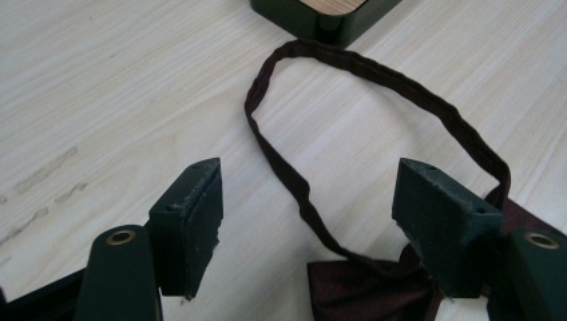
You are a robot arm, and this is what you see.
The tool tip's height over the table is 49 mm.
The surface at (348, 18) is 26 mm above the table.
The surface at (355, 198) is 0 mm above the table.
